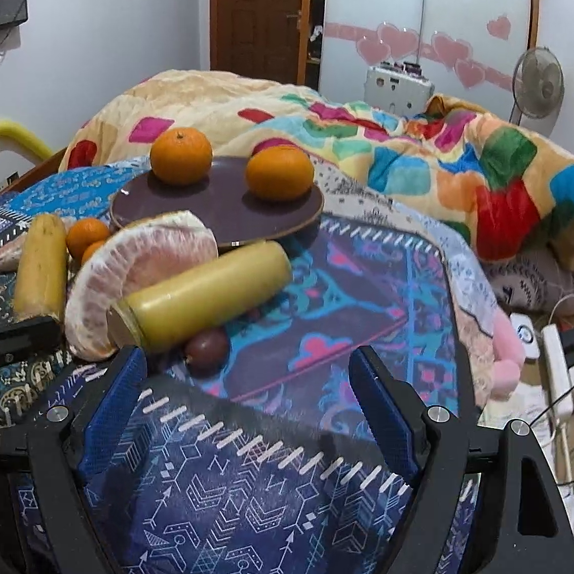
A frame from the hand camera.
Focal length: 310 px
- Range to the dark plate at [222, 201]? Answer in cm. Just the number.
= 30.2
- Grasp planning: width of the small dark fruit at [208, 348]? Answer in cm. Just the number.
= 2.5
